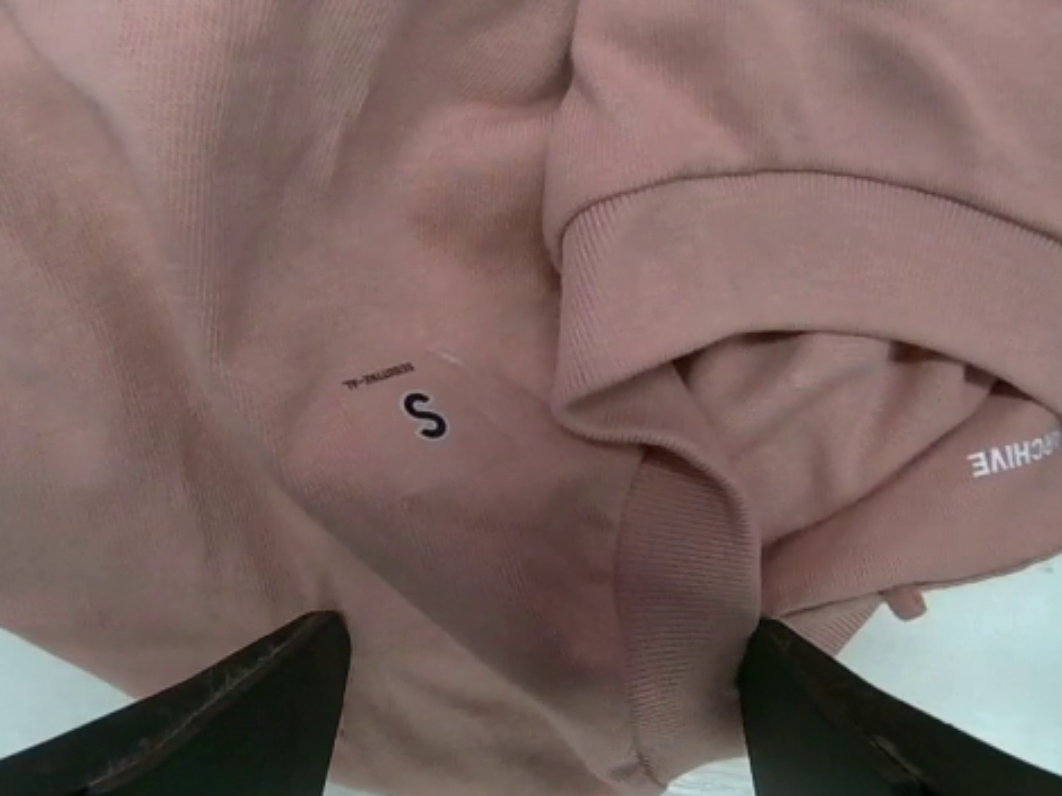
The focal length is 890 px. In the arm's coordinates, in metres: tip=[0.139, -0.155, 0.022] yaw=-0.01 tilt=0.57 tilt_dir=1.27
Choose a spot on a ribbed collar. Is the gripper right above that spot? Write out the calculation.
Ribbed collar: pixel (681, 600)
Spot straight below the gripper: (537, 634)
Error right in the image ≈ 0.020 m
Error up in the image ≈ 0.010 m
Image right, in the arm's axes = (cos(yaw), sin(yaw)) = (cos(-0.01), sin(-0.01)) = (1.000, -0.010)
Image up, in the arm's axes = (-sin(yaw), cos(yaw)) = (0.010, 1.000)
Move = error right · image right + error up · image up = 0.020 · (1.000, -0.010) + 0.010 · (0.010, 1.000) = (0.020, 0.010) m
Target = tip + move = (0.139, -0.155) + (0.020, 0.010) = (0.159, -0.145) m
Length of the move = √(0.020² + 0.010²) = 0.022 m
Lined up (within 0.02 m)? 0.022 ≥ 0.02, so no
